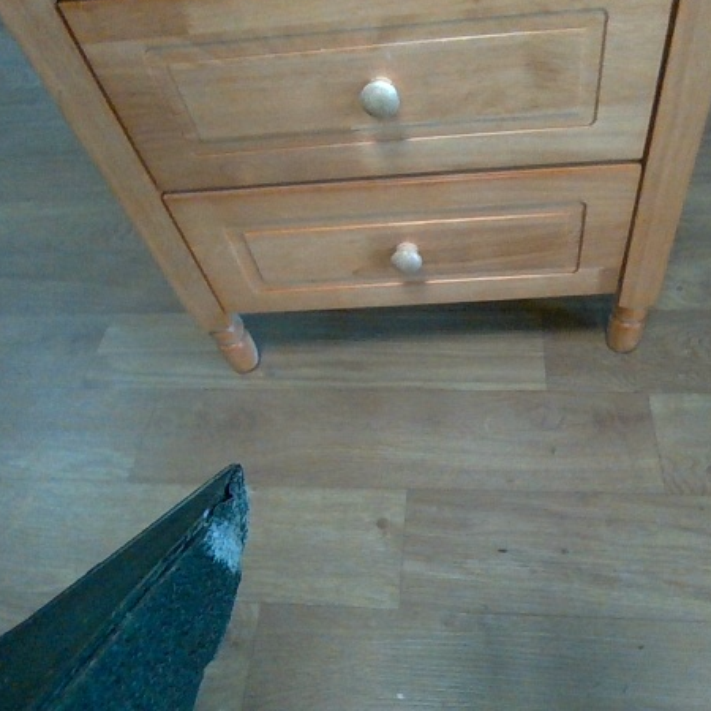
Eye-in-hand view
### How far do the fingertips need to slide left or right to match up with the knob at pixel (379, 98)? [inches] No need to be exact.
About 2 inches to the left, I think.

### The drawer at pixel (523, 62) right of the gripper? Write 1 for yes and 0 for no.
1

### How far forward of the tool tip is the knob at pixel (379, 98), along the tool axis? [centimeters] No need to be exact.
Roughly 35 centimeters.

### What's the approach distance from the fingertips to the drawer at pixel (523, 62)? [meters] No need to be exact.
Approx. 0.36 meters.

